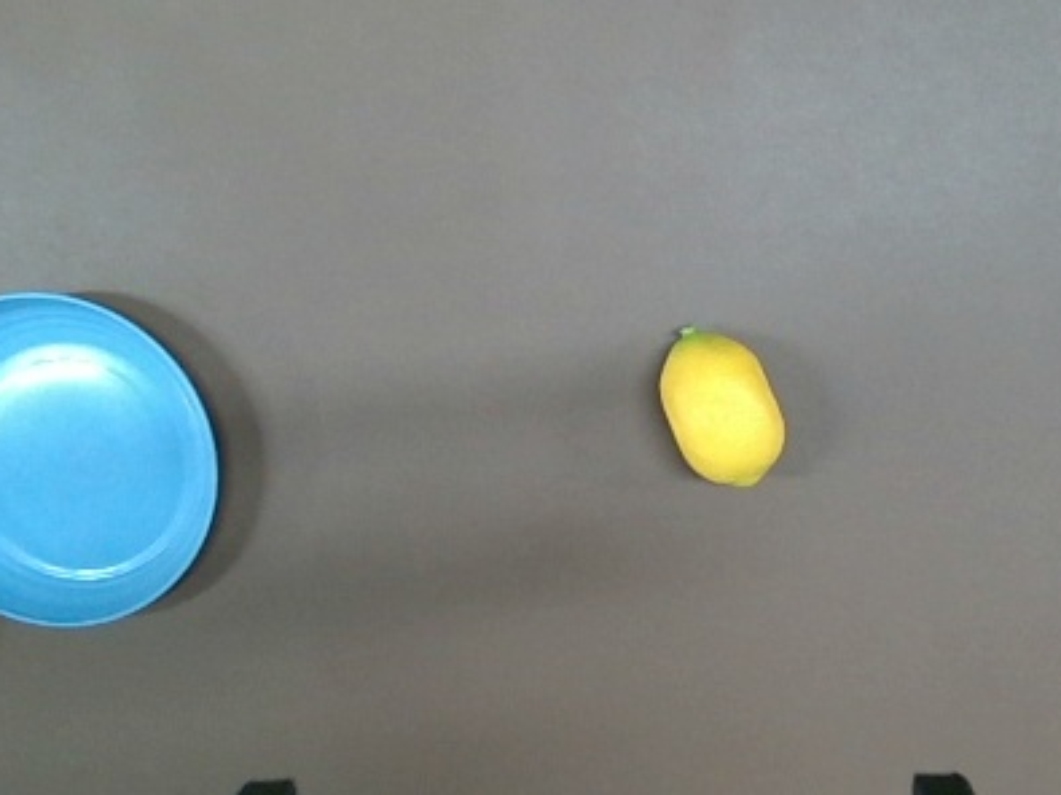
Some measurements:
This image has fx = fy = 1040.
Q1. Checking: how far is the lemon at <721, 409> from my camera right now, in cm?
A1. The lemon at <721, 409> sits about 55 centimetres away.

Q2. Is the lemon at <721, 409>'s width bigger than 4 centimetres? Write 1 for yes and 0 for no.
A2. 1

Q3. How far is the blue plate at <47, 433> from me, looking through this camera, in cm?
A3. The depth is 61 centimetres.

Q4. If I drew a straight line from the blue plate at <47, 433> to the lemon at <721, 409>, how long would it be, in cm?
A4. Around 40 centimetres.

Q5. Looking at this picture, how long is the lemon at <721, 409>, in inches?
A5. About 4 inches.

